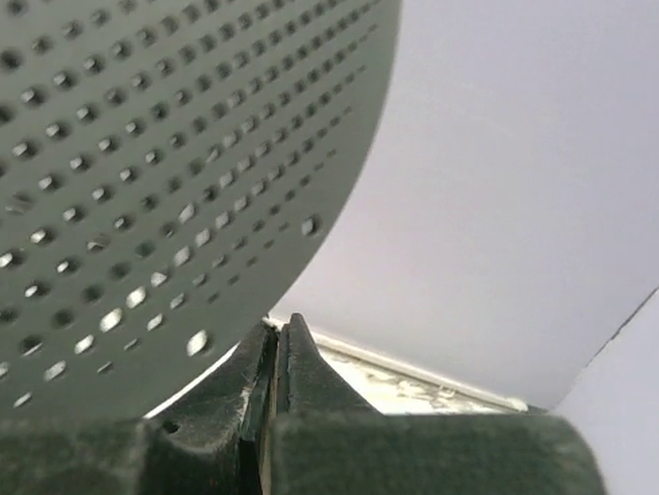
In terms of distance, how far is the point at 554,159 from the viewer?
0.540 meters

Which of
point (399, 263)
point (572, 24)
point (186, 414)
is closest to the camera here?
point (186, 414)

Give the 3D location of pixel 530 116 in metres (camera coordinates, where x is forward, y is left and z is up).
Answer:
(0.518, -0.193, 0.126)

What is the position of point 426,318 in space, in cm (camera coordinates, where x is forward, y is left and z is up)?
(64.0, -11.6, -8.6)

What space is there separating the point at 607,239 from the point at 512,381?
21.9 cm

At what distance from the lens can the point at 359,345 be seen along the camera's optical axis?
650 millimetres

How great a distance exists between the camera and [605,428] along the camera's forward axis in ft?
2.025

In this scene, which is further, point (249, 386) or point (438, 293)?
point (438, 293)

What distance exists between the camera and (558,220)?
1.886 feet

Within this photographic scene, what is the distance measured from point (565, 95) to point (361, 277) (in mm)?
276

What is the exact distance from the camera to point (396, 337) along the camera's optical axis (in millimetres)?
652

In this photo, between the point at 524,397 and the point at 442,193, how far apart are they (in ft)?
1.068

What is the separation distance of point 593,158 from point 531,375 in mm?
293

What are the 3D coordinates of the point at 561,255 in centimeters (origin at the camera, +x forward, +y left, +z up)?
(59.7, -25.7, -0.9)

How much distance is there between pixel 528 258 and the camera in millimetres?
598

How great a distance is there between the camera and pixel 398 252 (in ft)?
1.946

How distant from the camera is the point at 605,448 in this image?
607mm

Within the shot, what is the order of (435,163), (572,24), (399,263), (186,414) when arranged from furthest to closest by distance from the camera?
(399,263) > (435,163) > (572,24) > (186,414)

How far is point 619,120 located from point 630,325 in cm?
25.9

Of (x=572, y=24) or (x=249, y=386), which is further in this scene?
(x=572, y=24)

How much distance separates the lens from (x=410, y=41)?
1.579 feet

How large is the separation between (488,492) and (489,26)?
510mm

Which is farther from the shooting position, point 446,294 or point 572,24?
point 446,294
